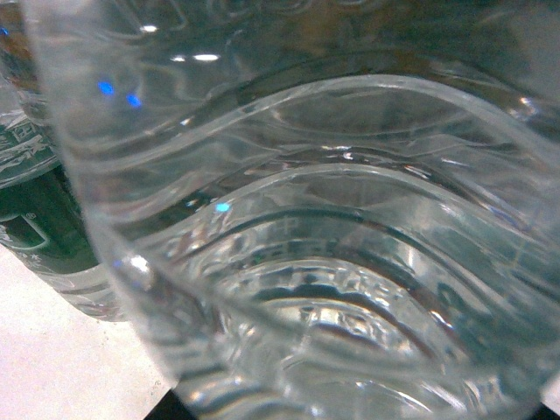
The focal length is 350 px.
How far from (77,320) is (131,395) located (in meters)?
0.066

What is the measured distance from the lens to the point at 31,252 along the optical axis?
0.488ft

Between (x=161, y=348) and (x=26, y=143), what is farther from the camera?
(x=161, y=348)

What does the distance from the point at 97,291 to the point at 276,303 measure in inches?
3.82

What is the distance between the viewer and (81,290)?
0.582 ft

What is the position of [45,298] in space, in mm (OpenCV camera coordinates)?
(-160, 54, 231)

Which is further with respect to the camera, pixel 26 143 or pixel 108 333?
pixel 108 333

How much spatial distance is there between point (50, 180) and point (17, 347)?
143 millimetres

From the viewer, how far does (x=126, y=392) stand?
7.35 inches

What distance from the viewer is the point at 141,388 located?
0.187 m

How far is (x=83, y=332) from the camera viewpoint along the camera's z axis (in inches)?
8.35

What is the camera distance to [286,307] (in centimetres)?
15.6

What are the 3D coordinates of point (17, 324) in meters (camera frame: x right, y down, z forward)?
(-0.169, 0.067, 0.220)

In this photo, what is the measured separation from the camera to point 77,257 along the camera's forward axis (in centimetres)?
15.7

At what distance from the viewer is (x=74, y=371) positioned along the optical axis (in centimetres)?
19.7

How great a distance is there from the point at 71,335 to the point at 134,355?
4.6cm

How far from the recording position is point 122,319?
21.3cm

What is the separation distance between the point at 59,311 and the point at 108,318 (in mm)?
39

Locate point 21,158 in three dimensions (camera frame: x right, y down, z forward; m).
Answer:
(-0.091, -0.020, 0.120)

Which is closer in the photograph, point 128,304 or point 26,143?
point 26,143

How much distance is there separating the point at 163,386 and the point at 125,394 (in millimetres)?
21
